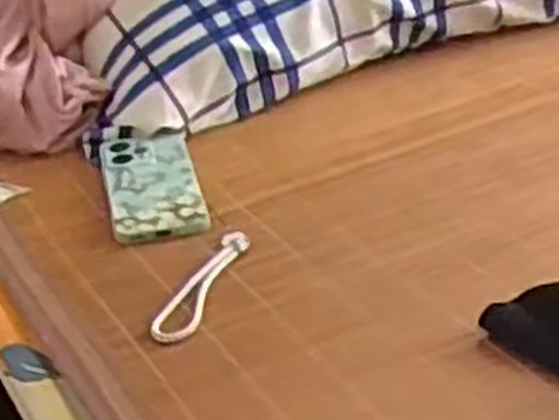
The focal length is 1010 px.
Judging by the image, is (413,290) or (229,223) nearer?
(413,290)

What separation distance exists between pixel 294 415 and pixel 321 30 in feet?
1.62

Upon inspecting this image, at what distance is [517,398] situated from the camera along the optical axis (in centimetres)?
62.1

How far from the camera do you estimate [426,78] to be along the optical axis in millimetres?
1040

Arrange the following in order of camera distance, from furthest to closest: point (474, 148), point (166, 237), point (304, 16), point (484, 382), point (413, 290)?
point (304, 16) > point (474, 148) > point (166, 237) > point (413, 290) > point (484, 382)

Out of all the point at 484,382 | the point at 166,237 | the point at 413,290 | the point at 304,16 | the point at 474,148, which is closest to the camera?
the point at 484,382

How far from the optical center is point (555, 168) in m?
0.85

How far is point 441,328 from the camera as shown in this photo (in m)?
0.68

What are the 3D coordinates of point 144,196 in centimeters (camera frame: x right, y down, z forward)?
(-11.4, -1.1, 84.6)

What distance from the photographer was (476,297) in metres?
0.71

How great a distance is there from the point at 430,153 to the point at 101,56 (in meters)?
0.34

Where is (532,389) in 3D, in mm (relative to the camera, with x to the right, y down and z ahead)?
(158, 112, 628)

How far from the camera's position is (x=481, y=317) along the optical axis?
673 millimetres

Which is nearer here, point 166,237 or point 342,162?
point 166,237

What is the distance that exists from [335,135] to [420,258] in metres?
0.23

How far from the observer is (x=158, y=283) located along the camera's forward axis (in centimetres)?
75.3

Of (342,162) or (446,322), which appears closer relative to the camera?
(446,322)

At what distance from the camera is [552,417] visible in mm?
603

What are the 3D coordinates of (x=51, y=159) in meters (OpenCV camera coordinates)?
(-0.211, -0.046, 0.933)

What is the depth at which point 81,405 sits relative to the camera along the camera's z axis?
64.4 centimetres

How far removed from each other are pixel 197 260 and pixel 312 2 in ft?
1.10

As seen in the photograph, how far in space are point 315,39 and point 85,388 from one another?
0.47 m

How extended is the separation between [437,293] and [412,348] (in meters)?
0.06
